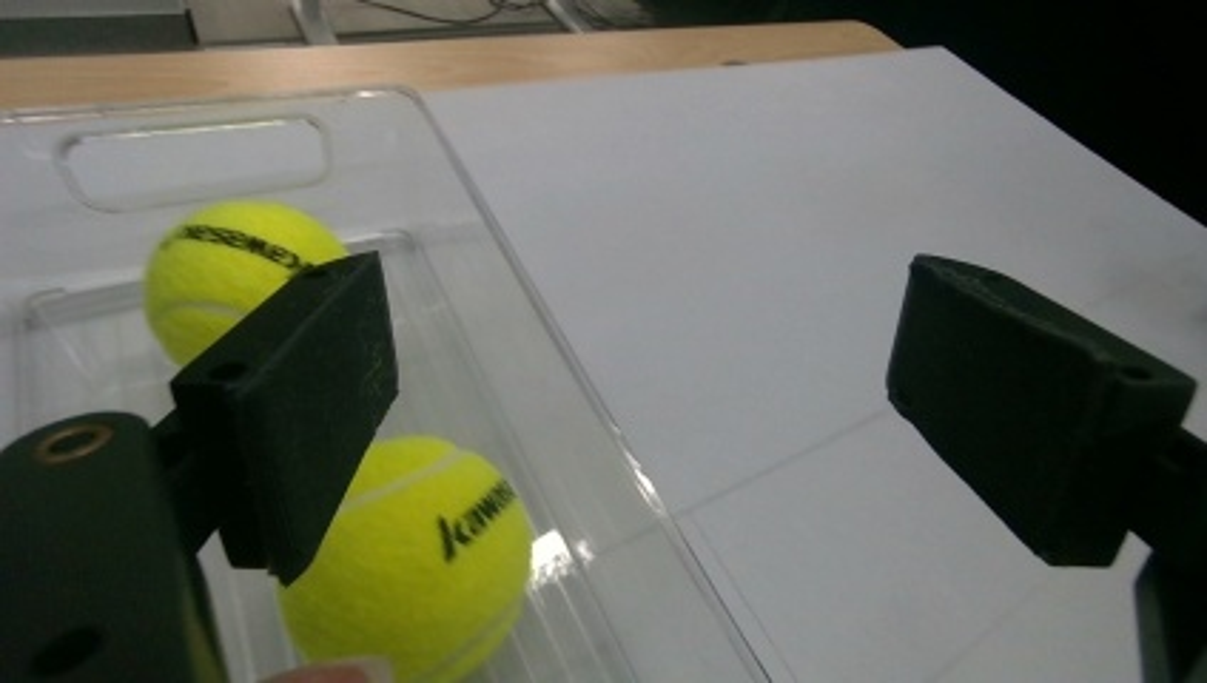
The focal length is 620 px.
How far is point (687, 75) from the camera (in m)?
0.47
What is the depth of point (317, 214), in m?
0.28
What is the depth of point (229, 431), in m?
0.07
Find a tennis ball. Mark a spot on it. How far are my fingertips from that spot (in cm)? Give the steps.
Where the fingertips would meet: pixel (630, 314), depth ≈ 10.8 cm
Tennis ball: pixel (246, 243), depth ≈ 18.6 cm
Forward = object depth - fingertip depth = 18.6 - 10.8 = 7.8 cm
Right of the fingertips ≈ -11.3 cm
Down from the fingertips ≈ -2.5 cm
Straight-line distance = √(forward² + right² + down²) = √(7.8² + (-11.3)² + (-2.5)²) = 14.0 cm
